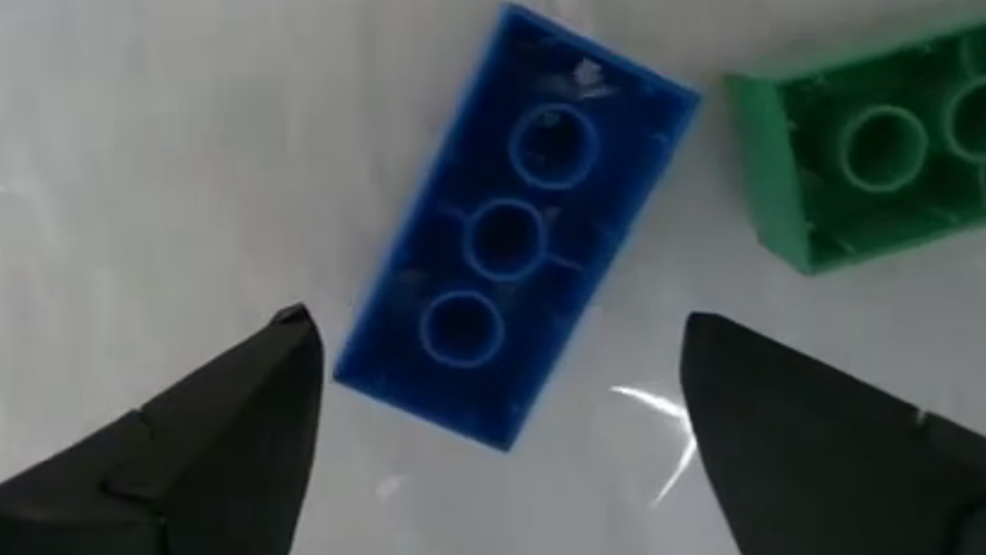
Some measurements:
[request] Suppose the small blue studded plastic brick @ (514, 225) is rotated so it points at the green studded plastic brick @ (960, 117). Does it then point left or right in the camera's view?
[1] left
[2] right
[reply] [2]
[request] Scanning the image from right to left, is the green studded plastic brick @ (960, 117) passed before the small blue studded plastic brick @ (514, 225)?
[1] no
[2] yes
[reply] [2]
